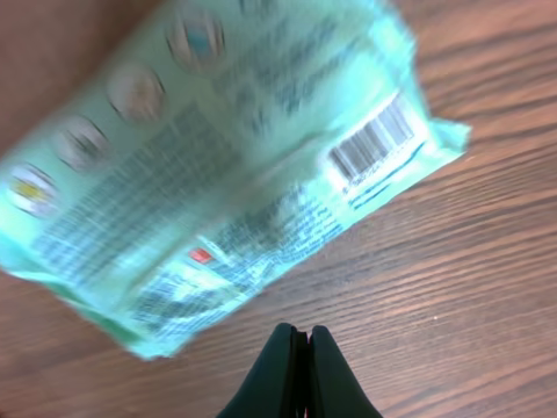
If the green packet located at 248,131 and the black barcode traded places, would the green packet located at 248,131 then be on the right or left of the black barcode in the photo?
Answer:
right
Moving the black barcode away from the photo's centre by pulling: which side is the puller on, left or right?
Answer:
right
